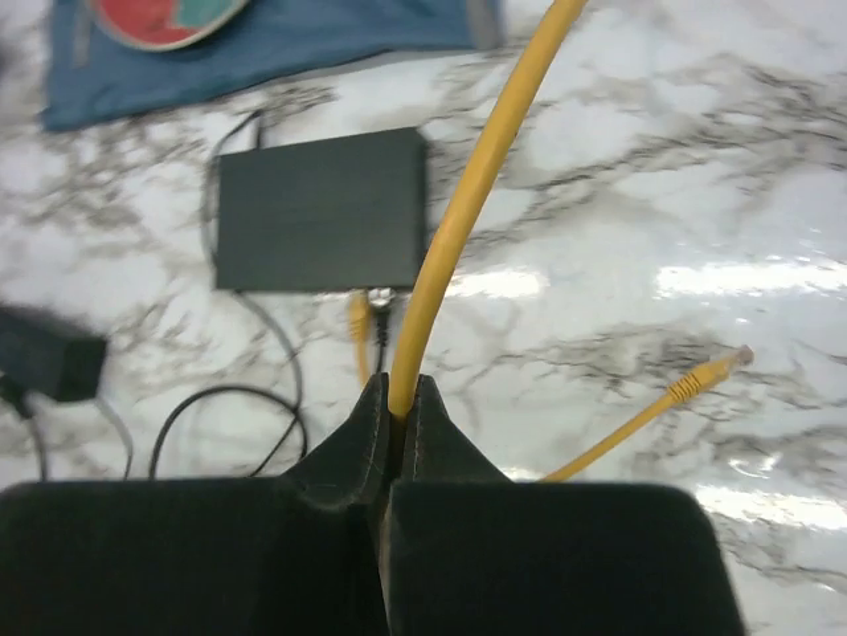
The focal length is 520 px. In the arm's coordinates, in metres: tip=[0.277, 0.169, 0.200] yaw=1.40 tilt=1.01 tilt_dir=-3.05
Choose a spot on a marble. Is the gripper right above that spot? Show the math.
Marble: at (659, 231)
Where the gripper would land: (532, 376)
Gap right in the image ≈ 0.075 m
Gap up in the image ≈ 0.081 m
Image right, in the arm's axes = (cos(yaw), sin(yaw)) = (cos(1.40), sin(1.40)) = (0.170, 0.985)
Image up, in the arm's axes = (-sin(yaw), cos(yaw)) = (-0.985, 0.170)
Move = gap right × image right + gap up × image up = 0.075 × (0.170, 0.985) + 0.081 × (-0.985, 0.170) = (-0.067, 0.088) m
Goal = tip + move = (0.277, 0.169) + (-0.067, 0.088) = (0.210, 0.257) m
Distance to move = √((-0.067)² + 0.088²) = 0.111 m
Lined up (within 0.02 m)? 0.111 ≥ 0.02, so no
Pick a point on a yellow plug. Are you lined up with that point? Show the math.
Yellow plug: at (360, 308)
Where the gripper would land: (532, 376)
Gap right in the image ≈ -0.106 m
Gap up in the image ≈ 0.046 m
Image right, in the arm's axes = (cos(yaw), sin(yaw)) = (cos(1.40), sin(1.40)) = (0.170, 0.985)
Image up, in the arm's axes = (-sin(yaw), cos(yaw)) = (-0.985, 0.170)
Move = gap right × image right + gap up × image up = -0.106 × (0.170, 0.985) + 0.046 × (-0.985, 0.170) = (-0.063, -0.097) m
Goal = tip + move = (0.277, 0.169) + (-0.063, -0.097) = (0.214, 0.072) m
Distance to move = √((-0.063)² + (-0.097)²) = 0.116 m
Lined up (within 0.02 m)? 0.116 ≥ 0.02, so no
